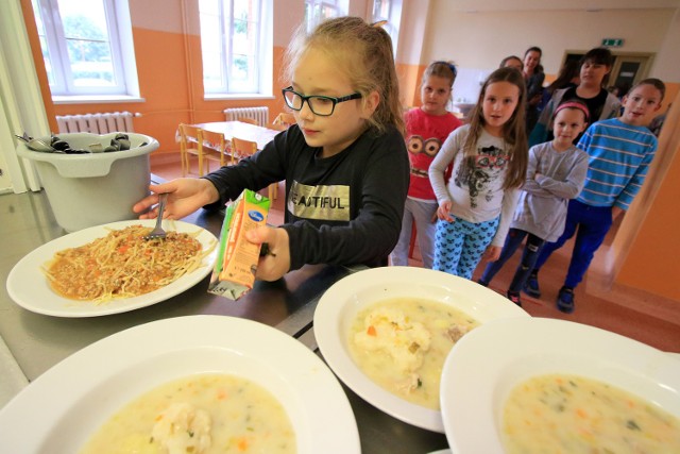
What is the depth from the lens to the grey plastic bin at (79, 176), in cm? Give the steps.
Opposite edges: (16, 147), (159, 147)
Physical size parallel to the image plane ≈ 36.0 cm
Size in pixels = 159 - 16 = 143 px
Focal length ≈ 350 px
Distance = focal length × physical size / size in pixels = 350 × 36.0 / 143 = 88.1 cm
